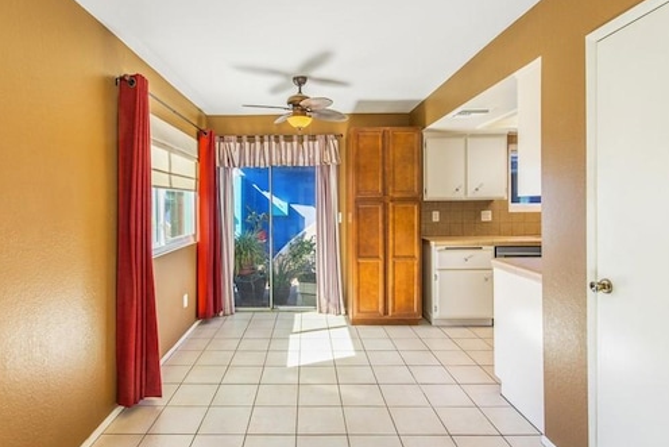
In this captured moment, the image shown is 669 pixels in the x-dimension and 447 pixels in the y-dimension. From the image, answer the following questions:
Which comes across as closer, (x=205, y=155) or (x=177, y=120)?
(x=177, y=120)

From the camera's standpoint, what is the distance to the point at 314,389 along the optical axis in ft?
8.86

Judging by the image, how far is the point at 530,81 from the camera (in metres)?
2.18

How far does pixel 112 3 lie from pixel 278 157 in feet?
8.25

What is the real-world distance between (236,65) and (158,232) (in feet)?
4.99

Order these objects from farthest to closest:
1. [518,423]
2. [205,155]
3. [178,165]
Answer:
1. [205,155]
2. [178,165]
3. [518,423]

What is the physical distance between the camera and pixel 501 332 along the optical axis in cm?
262

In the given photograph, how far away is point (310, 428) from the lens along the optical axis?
2.24m

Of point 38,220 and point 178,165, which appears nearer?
point 38,220

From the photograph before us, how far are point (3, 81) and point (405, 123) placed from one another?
384 cm

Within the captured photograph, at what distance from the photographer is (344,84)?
3.47 metres

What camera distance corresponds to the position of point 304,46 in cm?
260

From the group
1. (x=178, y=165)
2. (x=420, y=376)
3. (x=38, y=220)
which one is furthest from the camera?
(x=178, y=165)

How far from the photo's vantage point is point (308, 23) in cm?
227

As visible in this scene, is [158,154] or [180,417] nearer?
[180,417]

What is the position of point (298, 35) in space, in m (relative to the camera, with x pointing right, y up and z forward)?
(-0.23, 1.22, 2.43)

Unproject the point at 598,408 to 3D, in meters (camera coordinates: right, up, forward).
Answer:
(1.16, -0.81, 1.64)

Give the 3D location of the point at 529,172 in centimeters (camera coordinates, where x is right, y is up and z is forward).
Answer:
(113, 30, 216)

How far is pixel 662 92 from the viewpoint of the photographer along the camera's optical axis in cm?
131

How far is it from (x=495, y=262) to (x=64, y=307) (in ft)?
8.57

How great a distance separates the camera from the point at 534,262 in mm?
2494

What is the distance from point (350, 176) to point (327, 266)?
1163 millimetres

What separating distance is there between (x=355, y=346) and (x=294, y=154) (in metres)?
2.27
